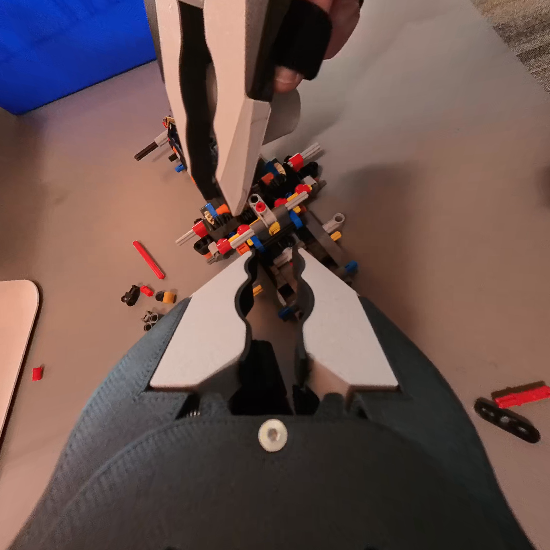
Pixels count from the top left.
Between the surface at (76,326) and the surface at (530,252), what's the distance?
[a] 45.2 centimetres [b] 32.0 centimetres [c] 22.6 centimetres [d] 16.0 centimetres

b

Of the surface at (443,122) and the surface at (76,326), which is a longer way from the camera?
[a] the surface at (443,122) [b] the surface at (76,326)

b

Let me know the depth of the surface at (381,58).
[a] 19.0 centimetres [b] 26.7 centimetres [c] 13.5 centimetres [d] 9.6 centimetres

a

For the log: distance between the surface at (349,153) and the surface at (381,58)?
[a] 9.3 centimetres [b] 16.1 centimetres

a

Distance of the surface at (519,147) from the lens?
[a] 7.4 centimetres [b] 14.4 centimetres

b

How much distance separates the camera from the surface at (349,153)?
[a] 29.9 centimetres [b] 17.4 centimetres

b

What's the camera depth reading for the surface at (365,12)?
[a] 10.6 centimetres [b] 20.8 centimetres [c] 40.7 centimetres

b

